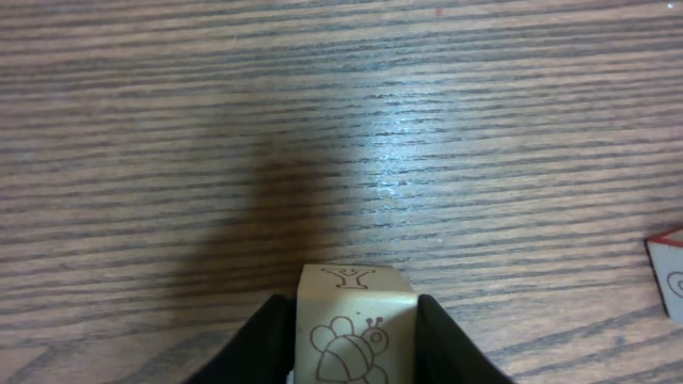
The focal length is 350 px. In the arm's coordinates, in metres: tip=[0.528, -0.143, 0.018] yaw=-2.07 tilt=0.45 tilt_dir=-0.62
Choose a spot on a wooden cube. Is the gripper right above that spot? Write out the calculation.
Wooden cube: pixel (356, 300)
Going straight down, the gripper lands at: (338, 315)
Offset right in the image ~ 0.004 m
Offset up in the image ~ 0.008 m
Image right, in the arm's axes = (cos(yaw), sin(yaw)) = (cos(-2.07), sin(-2.07)) = (-0.479, -0.878)
Image up, in the arm's axes = (-sin(yaw), cos(yaw)) = (0.878, -0.479)
Move = offset right * image right + offset up * image up = 0.004 * (-0.479, -0.878) + 0.008 * (0.878, -0.479) = (0.005, -0.007) m
New position = tip + move = (0.528, -0.143) + (0.005, -0.007) = (0.533, -0.150) m
Length of the move = sqrt(0.005**2 + (-0.007)**2) = 0.009 m
Lined up (within 0.02 m)? 0.009 < 0.02, so yes
